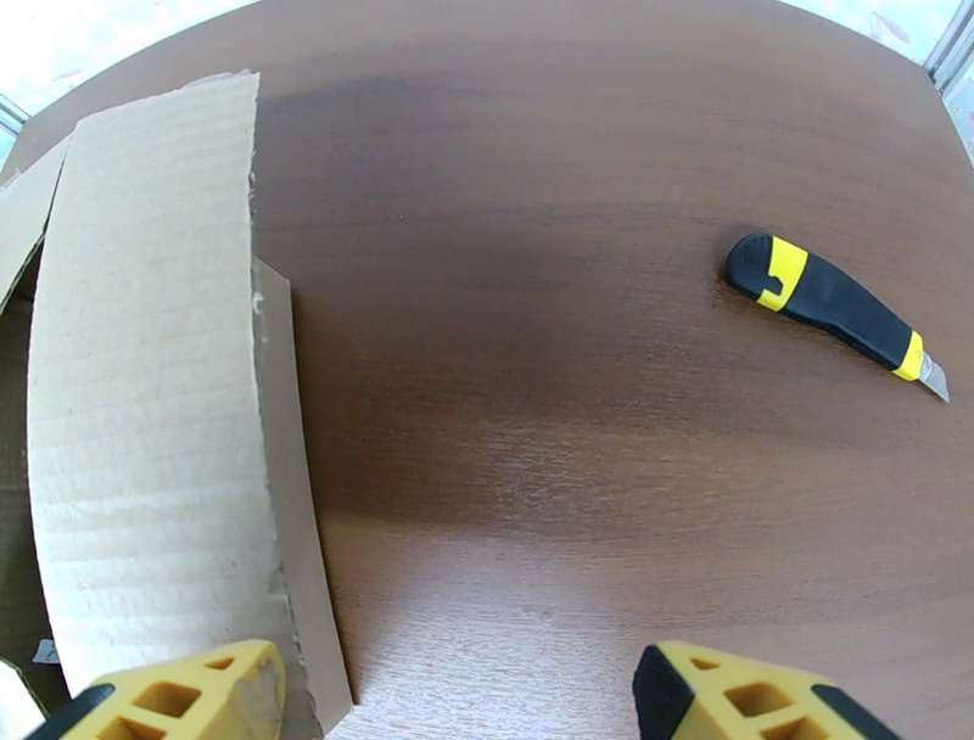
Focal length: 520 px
Find the left/right offset of the black-and-yellow knife seen at 796,284 relative to the tips of the gripper. (Unit: cm) A rough figure will do.
right: 16
how far ahead along the gripper direction is the box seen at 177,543
(Unit: cm) A rough figure will do. Just the number.
1
Tell me the horizontal and vertical moves to align the end effector with the box. (Unit: cm) A rough figure will do.
left: 6 and up: 2
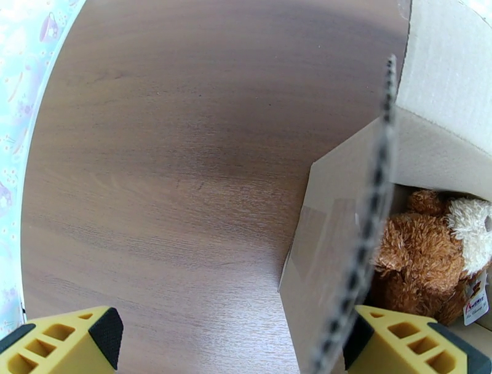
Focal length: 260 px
Find the left/right offset of the plush toy relative to the tips of the gripper. (Unit: cm) A rough figure will do.
right: 16
how far ahead along the gripper direction is the plush toy
(Unit: cm) A rough figure will do. Just the number.
6
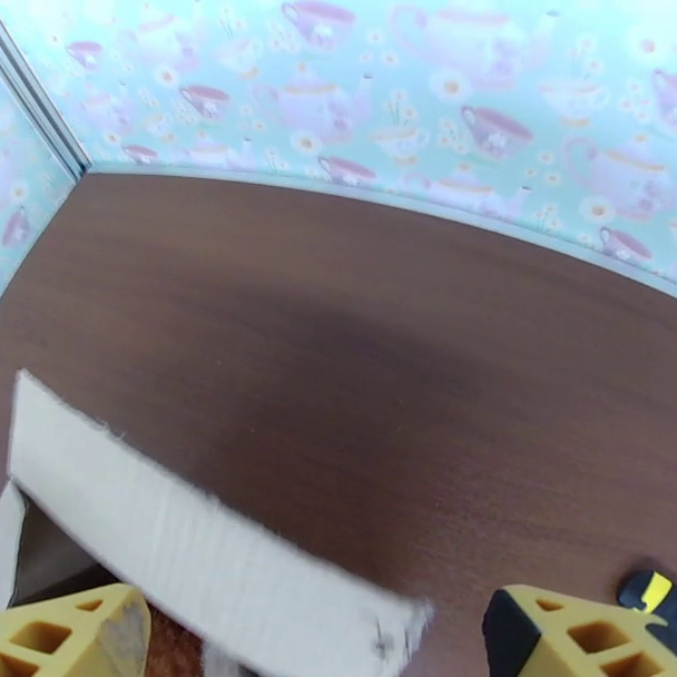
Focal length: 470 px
Find the left/right offset of the box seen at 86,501 relative to the tips of the gripper. (Unit: cm) A rough figure will do.
left: 11
how far ahead along the gripper direction is the box
(Unit: cm) A rough figure will do. Just the number.
9
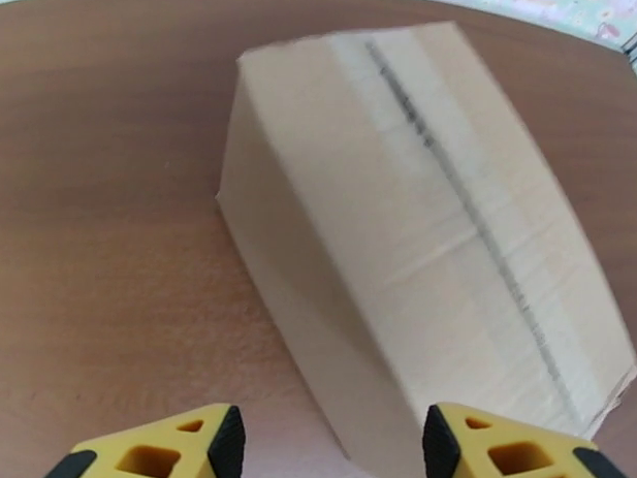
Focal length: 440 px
Find the left/right offset of the box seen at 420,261 relative to the tips of the gripper. (Unit: cm) A rough figure will do.
right: 3
how far ahead along the gripper direction is the box
(Unit: cm) A rough figure will do. Just the number.
9
